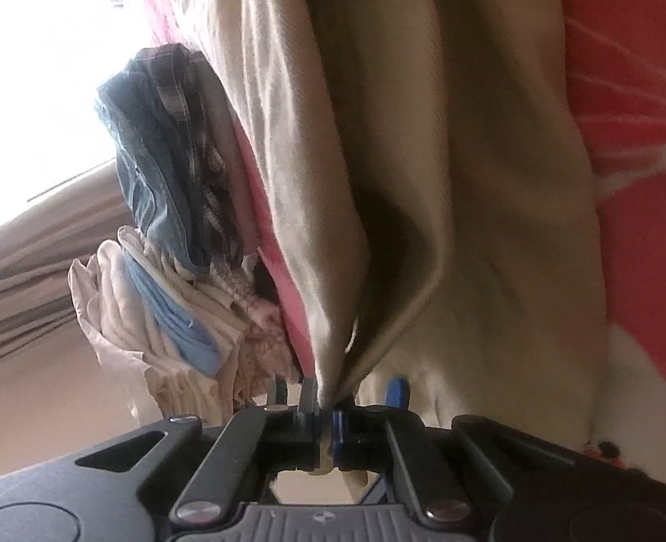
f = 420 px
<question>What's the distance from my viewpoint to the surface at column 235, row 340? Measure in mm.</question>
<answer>500 mm or so.</answer>
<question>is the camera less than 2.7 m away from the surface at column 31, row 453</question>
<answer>yes</answer>
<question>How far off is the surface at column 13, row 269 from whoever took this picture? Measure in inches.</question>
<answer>About 53 in from the camera.</answer>
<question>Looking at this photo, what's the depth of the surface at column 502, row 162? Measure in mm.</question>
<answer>Somewhere near 101 mm.</answer>
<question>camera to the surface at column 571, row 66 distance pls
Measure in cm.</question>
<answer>That's 9 cm.</answer>
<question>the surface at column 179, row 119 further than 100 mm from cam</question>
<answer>yes</answer>
